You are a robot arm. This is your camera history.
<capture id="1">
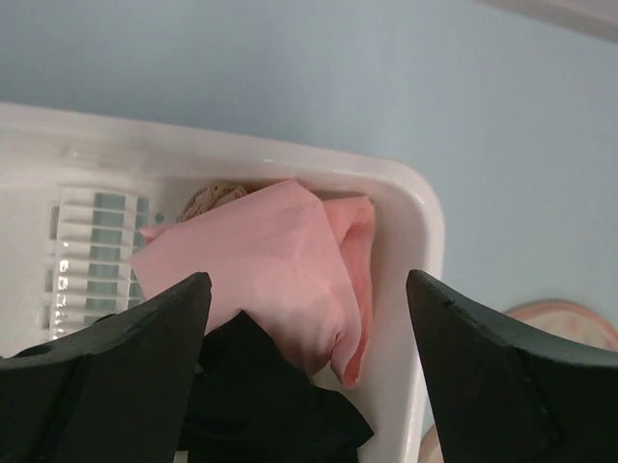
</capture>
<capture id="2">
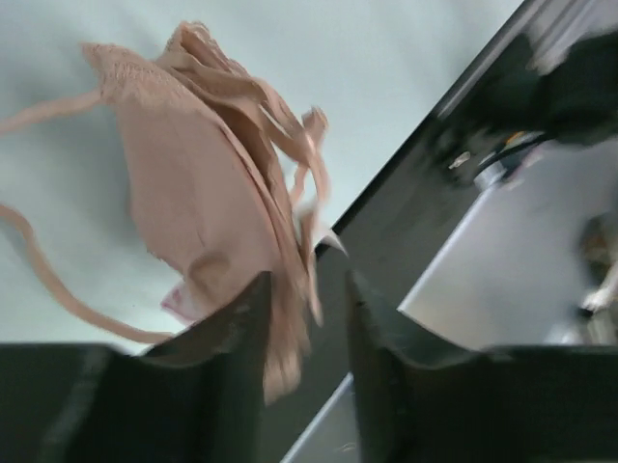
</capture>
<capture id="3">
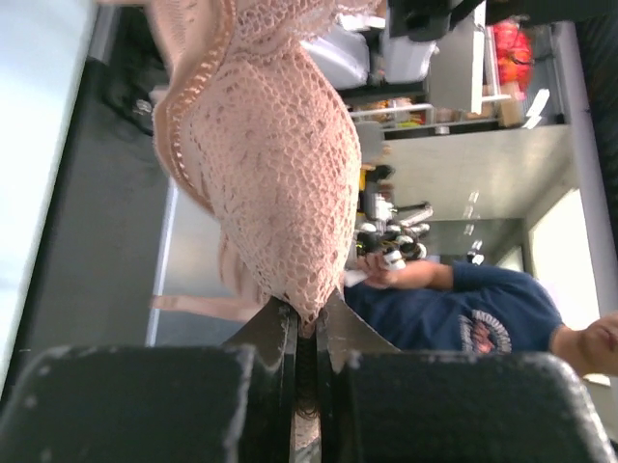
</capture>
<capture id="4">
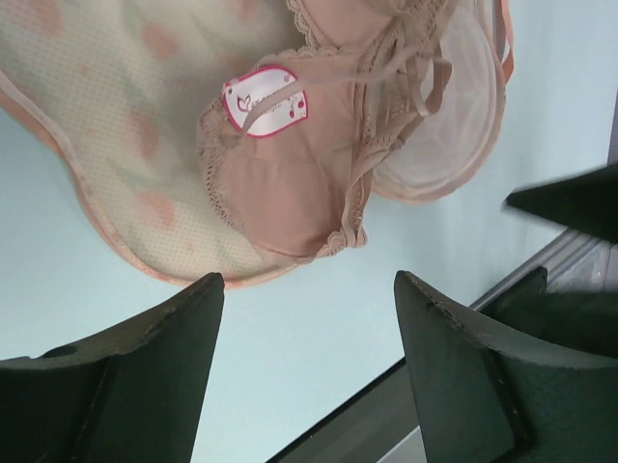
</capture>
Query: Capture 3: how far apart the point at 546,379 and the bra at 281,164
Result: 7.7 cm
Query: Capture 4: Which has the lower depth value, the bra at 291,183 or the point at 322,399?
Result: the bra at 291,183
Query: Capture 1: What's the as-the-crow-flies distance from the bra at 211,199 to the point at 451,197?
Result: 24.6 cm
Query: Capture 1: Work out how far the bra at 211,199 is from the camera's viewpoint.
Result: 25.1 cm
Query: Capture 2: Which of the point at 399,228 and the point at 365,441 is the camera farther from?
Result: the point at 399,228
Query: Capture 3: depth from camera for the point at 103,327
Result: 31.1 cm
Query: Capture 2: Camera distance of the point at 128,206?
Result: 23.6 cm
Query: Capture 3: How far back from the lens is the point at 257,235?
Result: 10.1 cm
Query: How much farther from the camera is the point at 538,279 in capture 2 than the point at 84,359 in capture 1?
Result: 46.0 cm
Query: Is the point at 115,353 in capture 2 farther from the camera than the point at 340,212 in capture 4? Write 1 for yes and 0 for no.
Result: 0
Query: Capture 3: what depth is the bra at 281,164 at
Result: 9.7 cm
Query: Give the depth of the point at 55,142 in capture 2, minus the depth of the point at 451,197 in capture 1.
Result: -17.1 cm
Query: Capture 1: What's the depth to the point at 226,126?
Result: 34.4 cm
